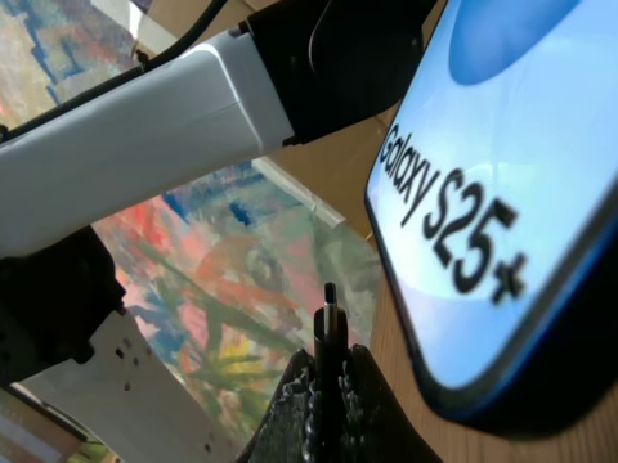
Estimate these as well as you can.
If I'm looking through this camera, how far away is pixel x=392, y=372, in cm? 57.0 centimetres
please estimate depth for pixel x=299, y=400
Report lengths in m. 0.072 metres
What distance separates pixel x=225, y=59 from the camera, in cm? 17.2 centimetres
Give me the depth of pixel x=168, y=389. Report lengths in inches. 12.6 inches
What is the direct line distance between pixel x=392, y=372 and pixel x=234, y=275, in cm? 56.7 centimetres
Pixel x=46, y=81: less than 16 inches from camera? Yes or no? no
